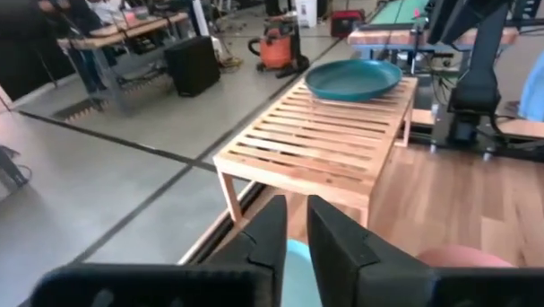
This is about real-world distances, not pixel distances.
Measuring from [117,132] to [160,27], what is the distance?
1481mm

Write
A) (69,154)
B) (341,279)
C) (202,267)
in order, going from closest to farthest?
(202,267) → (341,279) → (69,154)

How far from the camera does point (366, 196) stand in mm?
362

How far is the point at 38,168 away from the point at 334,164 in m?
3.251

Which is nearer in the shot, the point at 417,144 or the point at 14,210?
the point at 417,144

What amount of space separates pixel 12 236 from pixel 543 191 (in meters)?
2.754

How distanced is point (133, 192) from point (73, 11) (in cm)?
218.9

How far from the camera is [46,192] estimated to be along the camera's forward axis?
237.0 centimetres

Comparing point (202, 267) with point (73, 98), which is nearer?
point (202, 267)

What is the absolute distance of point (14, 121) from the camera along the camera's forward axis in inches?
152.43

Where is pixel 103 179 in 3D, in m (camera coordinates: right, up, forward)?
(-1.406, -0.214, 2.410)

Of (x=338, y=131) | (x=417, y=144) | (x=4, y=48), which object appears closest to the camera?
(x=338, y=131)

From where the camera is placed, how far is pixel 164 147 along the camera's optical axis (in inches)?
106.03

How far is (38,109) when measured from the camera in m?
4.168

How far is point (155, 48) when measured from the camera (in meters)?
3.729

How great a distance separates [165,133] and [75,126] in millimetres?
1352

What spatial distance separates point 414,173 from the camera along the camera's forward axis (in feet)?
2.066

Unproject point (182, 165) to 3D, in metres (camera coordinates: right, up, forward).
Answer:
(-0.741, -0.101, 2.403)

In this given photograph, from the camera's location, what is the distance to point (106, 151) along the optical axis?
2813 millimetres

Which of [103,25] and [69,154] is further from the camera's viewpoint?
[103,25]

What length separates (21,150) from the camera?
10.252 ft

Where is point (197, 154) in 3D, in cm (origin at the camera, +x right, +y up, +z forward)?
(-64.0, -1.3, 250.6)

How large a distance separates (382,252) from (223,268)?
0.139 ft
